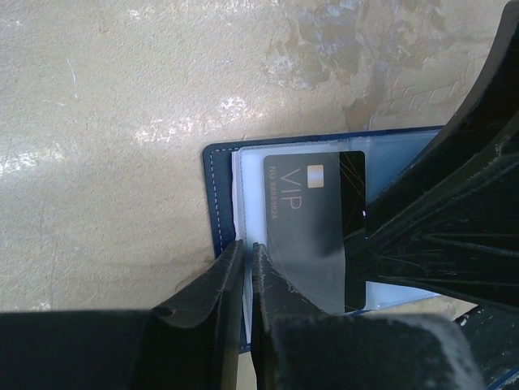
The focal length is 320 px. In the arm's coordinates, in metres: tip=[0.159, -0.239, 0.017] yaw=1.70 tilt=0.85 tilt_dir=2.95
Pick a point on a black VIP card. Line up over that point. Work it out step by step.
Black VIP card: pixel (314, 190)
Going straight down, the gripper lands at: (243, 247)
Gap right in the image ~ 0.033 m
Gap up in the image ~ 0.027 m
Image right, in the arm's axes = (cos(yaw), sin(yaw)) = (cos(1.70), sin(1.70)) = (-0.129, 0.992)
Image up, in the arm's axes = (-sin(yaw), cos(yaw)) = (-0.992, -0.129)
Move = gap right * image right + gap up * image up = 0.033 * (-0.129, 0.992) + 0.027 * (-0.992, -0.129) = (-0.031, 0.029) m
New position = tip + move = (0.159, -0.239) + (-0.031, 0.029) = (0.128, -0.210) m
Distance to move = sqrt((-0.031)**2 + 0.029**2) = 0.042 m
Lined up already (within 0.02 m)? 0.042 >= 0.02, so no
